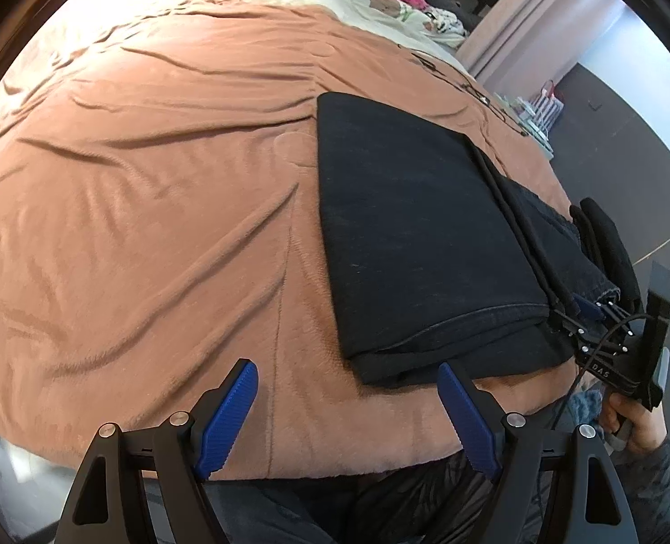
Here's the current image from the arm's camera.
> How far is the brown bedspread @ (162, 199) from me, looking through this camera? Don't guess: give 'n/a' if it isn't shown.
Maybe 6.1 inches.
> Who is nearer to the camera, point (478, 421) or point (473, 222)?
That's point (478, 421).
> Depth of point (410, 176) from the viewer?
It's about 8.8 inches away.
